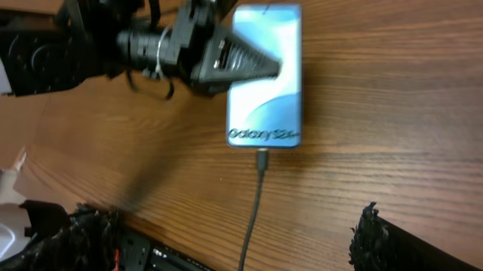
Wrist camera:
Input: For alignment with the phone, would you move the gripper left or right?
A. left
B. right
Output: B
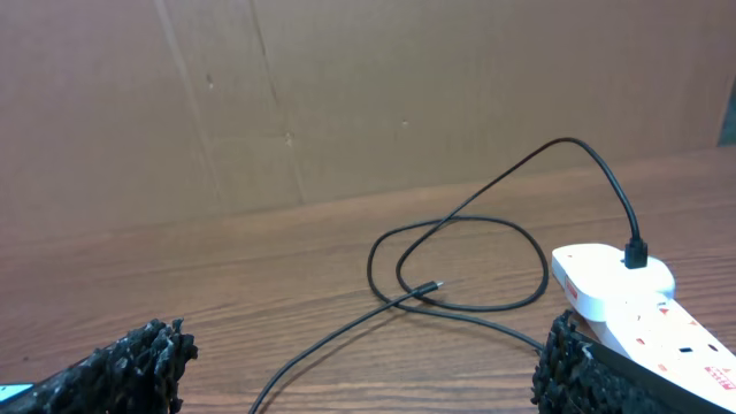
Input: For alignment with the connector seen at column 635, row 252, would you move the gripper left or right?
A. left
B. right
Output: B
